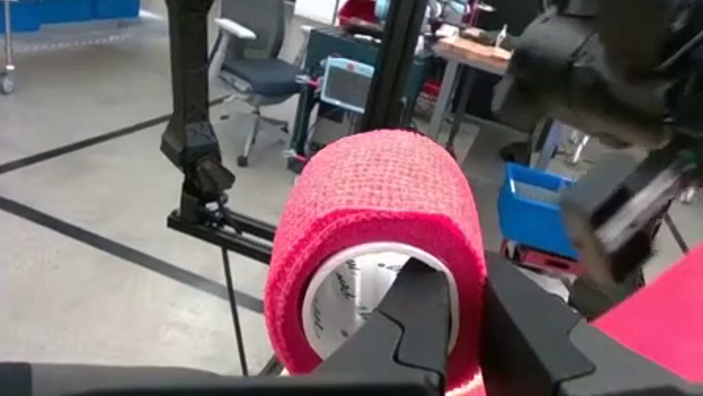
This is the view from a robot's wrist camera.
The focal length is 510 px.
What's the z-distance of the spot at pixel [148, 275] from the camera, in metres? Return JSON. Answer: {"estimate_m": 2.05}
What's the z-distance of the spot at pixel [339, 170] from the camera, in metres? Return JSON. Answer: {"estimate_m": 0.11}
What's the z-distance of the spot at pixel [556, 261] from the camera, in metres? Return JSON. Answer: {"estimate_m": 2.15}
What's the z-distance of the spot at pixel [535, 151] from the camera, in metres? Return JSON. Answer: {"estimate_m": 3.04}
